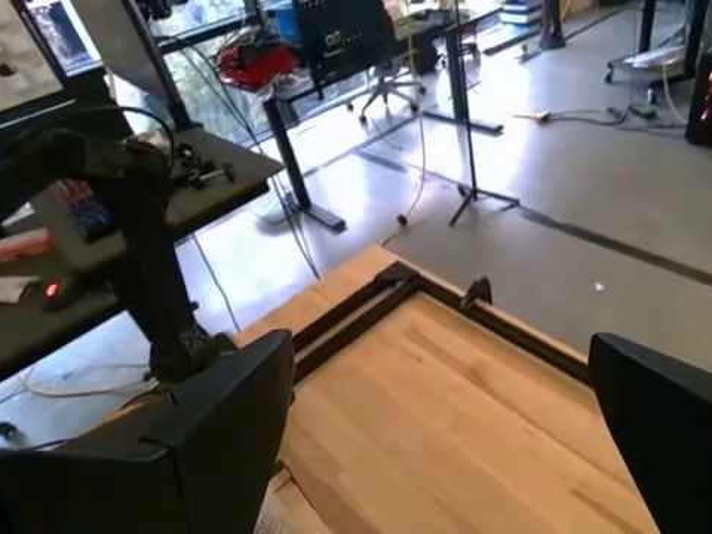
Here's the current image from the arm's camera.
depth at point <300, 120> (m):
4.18
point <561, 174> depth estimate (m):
2.69
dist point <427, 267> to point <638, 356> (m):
2.26
